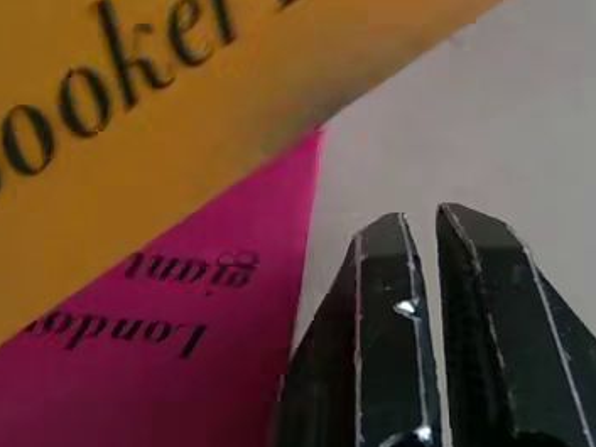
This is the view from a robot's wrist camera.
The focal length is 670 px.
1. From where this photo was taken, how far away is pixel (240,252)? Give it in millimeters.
92 mm.
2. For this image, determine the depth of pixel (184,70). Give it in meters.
0.074 m.
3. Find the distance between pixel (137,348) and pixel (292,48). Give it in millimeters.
45 mm.
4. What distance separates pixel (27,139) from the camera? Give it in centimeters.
7.2 cm.
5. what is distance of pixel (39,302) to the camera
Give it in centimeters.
8.1 cm.
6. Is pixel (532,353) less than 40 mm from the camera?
Nope.
